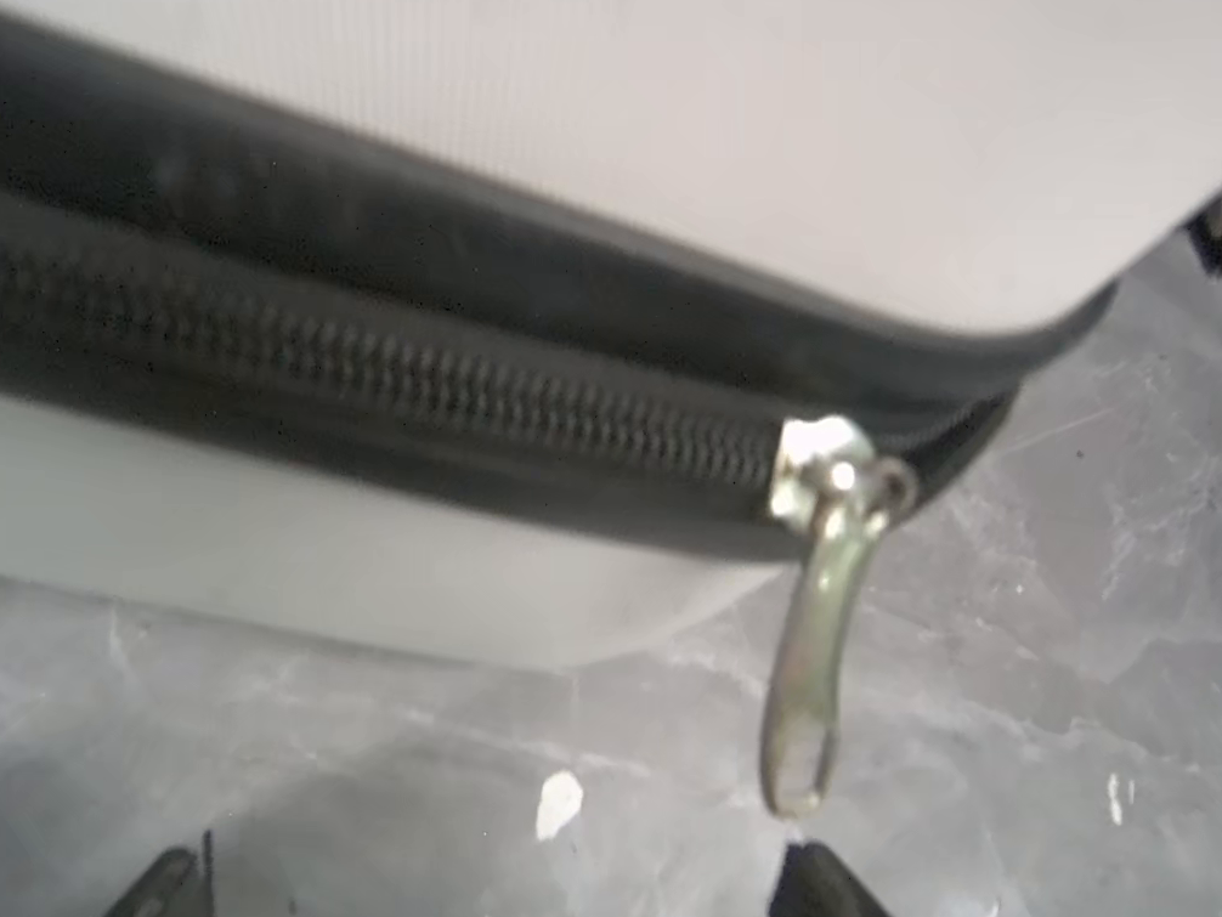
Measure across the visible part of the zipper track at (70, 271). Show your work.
Physical size: about 1.2 cm
Endpoints: (50, 349), (84, 219)
Size in pixels = sqrt((84 - 50)^2 + (349 - 219)^2) = 134 px
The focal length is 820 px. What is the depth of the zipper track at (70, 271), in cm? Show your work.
Depth = focal length * physical size / size in pixels = 820 * 1.2 / 134 = 7.3 cm
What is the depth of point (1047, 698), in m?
0.21
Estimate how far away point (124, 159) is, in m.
0.07
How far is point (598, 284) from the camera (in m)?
0.08
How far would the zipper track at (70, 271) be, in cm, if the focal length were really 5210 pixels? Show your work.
Depth = focal length * physical size / size in pixels = 5210 * 1.2 / 134 = 46.7 cm
